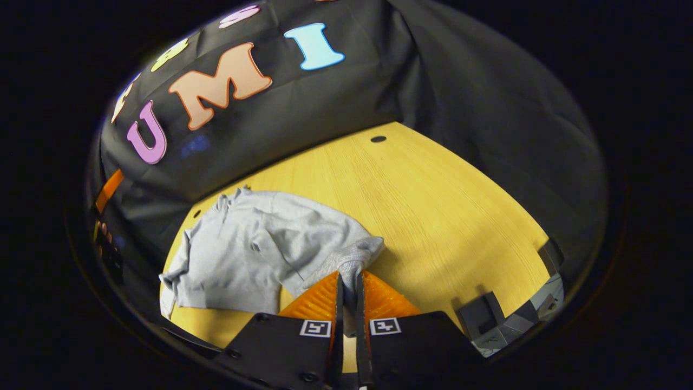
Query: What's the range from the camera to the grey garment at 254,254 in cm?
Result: 30.8
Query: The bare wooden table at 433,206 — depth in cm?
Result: 28.9
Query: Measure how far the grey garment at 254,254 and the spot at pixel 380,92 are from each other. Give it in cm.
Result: 73.1
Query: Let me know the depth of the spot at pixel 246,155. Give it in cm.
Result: 61.5
